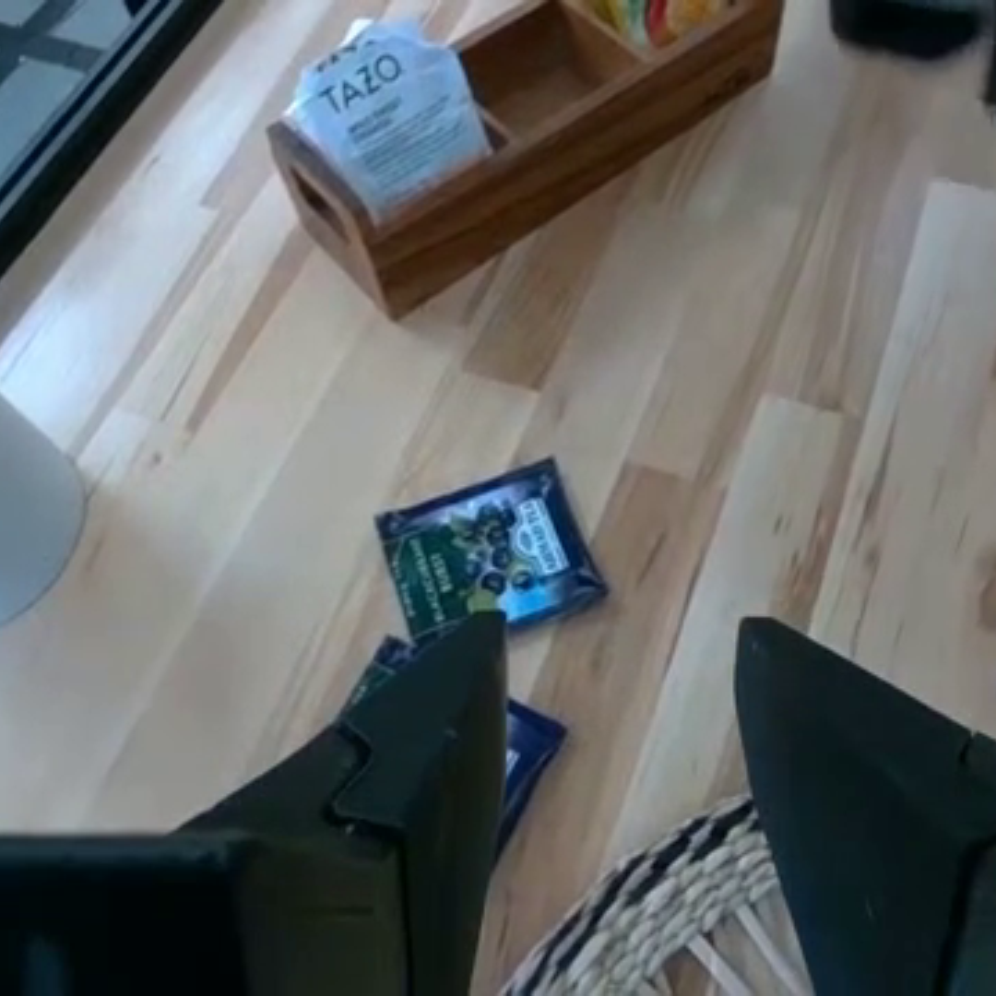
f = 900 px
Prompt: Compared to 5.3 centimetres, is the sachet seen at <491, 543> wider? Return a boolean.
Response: True

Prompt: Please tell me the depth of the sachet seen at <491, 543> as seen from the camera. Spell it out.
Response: Thirty-five centimetres

